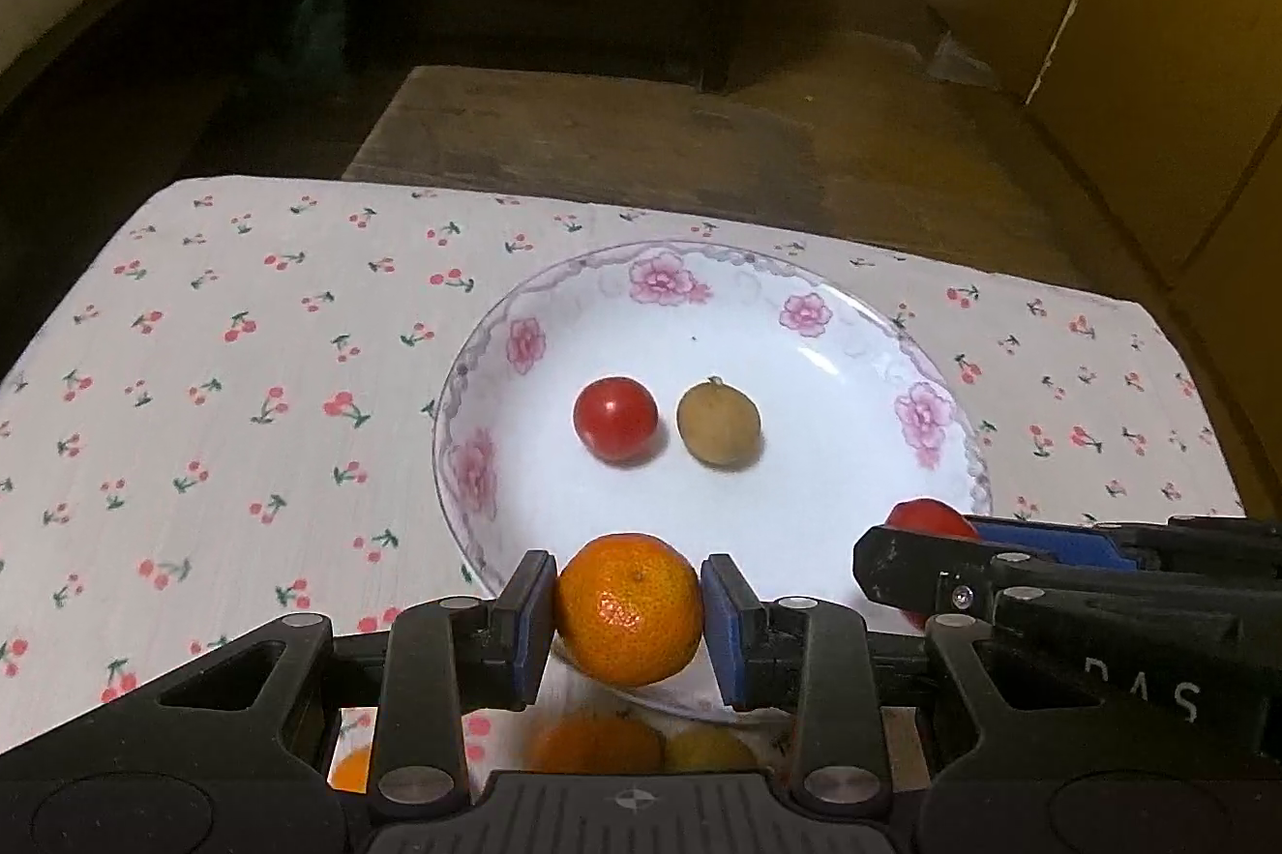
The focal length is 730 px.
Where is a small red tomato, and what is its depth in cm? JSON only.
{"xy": [614, 421], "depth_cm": 23.7}
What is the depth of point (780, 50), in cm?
113.8
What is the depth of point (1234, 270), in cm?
58.5
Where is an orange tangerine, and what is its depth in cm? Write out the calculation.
Position in the image: (630, 609)
Edge pixels: (629, 533), (629, 688)
Size in the image = 688 − 533 = 155 px
Physical size ≈ 3.2 cm
Distance from the camera = focal length × physical size / size in the image = 730 × 3.2 / 155 = 15.1 cm
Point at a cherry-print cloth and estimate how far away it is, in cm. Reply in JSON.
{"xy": [198, 428], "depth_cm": 23.8}
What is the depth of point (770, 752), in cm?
19.9
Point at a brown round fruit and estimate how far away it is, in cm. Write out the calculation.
Position in the image: (716, 425)
Edge pixels: (698, 384), (742, 468)
Size in the image = √((742 − 698)² + (468 − 384)²) = 95 px
Physical size ≈ 3.4 cm
Distance from the camera = focal length × physical size / size in the image = 730 × 3.4 / 95 = 26.1 cm
